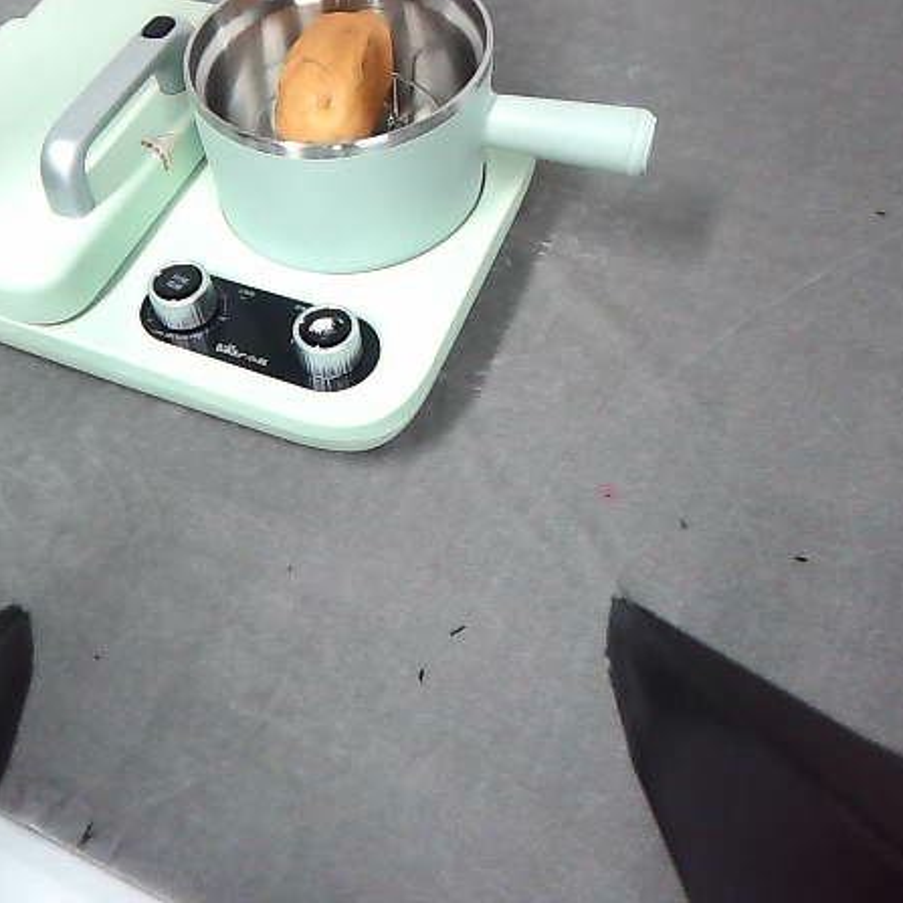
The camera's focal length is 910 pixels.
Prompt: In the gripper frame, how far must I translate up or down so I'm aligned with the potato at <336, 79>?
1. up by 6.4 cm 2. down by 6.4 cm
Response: 1.

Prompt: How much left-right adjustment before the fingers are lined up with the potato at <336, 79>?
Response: Right by 0.8 cm.

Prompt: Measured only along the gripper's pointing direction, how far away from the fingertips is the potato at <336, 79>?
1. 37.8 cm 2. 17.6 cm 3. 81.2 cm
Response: 1.

